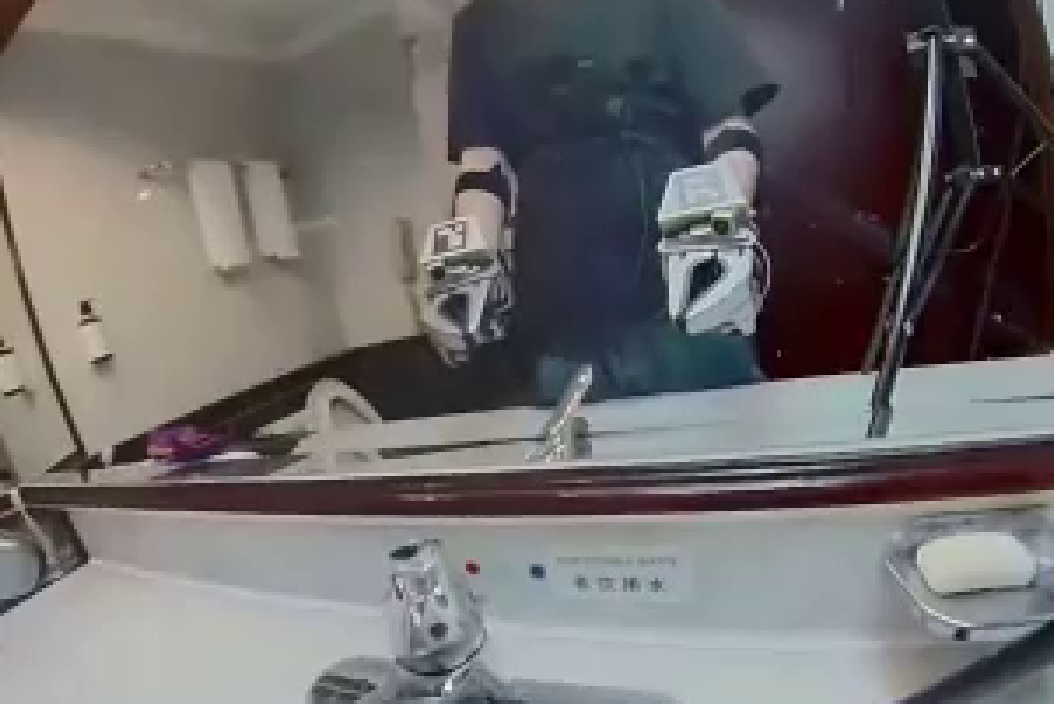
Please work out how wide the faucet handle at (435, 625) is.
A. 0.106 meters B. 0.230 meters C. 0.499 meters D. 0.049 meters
D

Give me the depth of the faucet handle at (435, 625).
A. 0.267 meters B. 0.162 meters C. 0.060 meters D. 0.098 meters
A

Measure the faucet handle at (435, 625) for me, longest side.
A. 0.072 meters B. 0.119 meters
A

